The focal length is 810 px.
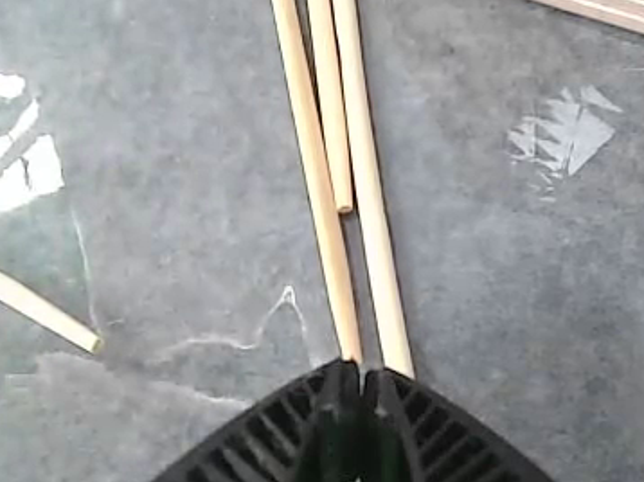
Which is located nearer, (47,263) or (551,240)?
(551,240)

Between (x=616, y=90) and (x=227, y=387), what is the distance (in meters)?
0.113

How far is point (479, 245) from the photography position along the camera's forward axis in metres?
0.180

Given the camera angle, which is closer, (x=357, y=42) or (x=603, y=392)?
(x=603, y=392)

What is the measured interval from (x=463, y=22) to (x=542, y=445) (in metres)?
0.105

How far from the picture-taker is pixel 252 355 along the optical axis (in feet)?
0.610

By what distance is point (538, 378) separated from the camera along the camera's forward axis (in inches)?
6.56

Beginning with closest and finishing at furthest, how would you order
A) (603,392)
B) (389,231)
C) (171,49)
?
1. (603,392)
2. (389,231)
3. (171,49)

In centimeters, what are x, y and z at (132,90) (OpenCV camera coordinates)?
(-4.9, -3.9, 22.0)

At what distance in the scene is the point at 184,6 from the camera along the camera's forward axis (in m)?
0.225

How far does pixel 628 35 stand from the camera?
0.189m

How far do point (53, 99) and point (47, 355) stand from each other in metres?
0.069

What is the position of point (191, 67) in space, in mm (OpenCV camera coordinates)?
(-33, -45, 218)

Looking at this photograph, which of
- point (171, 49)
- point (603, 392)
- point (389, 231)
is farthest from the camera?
point (171, 49)

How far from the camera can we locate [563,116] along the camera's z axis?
0.609 ft

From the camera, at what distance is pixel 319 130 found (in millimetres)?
198

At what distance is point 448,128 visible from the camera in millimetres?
192

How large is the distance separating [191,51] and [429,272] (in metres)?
0.089

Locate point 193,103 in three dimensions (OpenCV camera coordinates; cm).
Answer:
(-3.2, -3.5, 21.4)

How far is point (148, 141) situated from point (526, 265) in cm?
10.1

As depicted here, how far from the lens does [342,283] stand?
181 mm

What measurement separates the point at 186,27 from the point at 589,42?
10.5 cm
